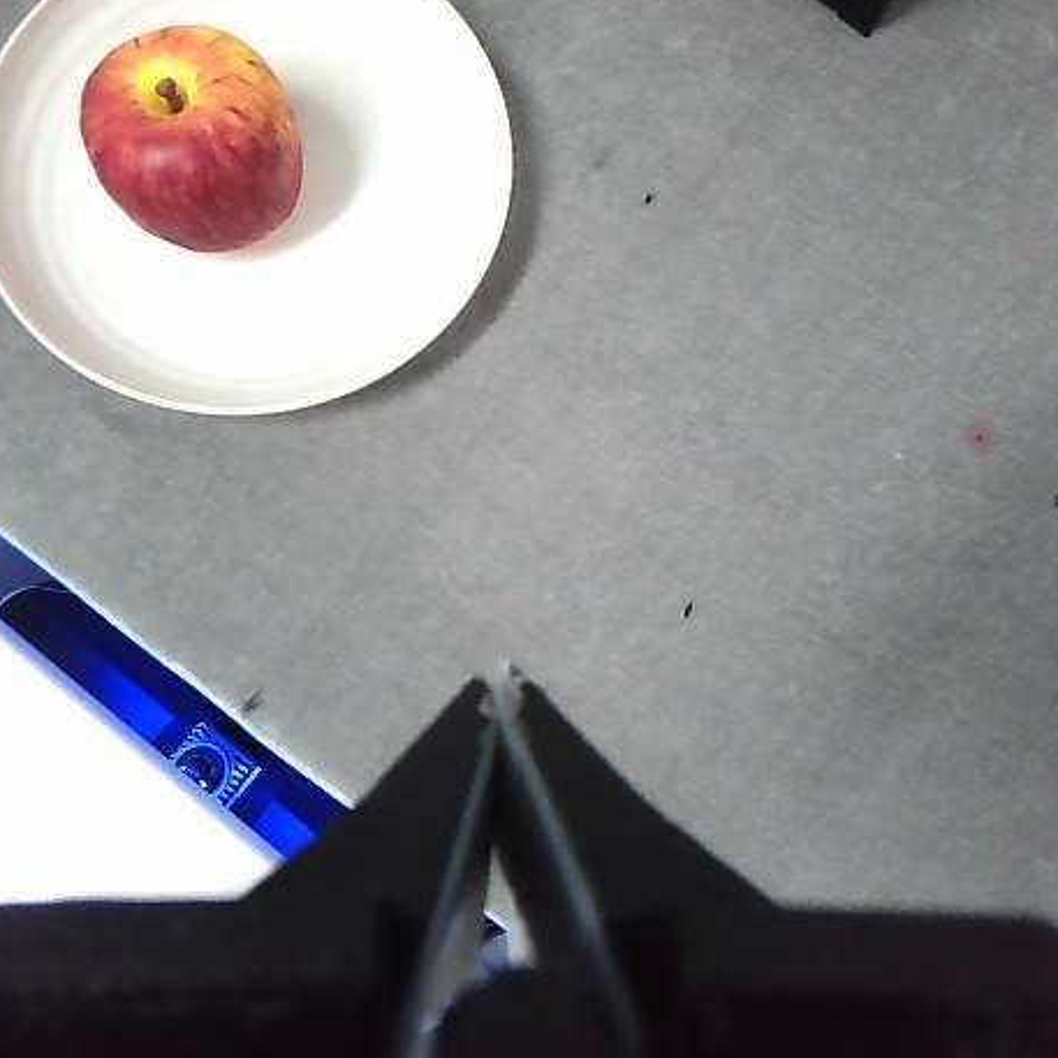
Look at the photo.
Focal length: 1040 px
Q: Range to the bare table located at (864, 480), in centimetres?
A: Close to 39.8 centimetres.
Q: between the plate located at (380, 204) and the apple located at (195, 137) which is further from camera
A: The plate is deeper.
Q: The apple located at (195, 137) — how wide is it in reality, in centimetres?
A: About 6.9 centimetres.
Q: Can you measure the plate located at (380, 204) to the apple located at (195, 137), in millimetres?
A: About 84 millimetres, straight-line.
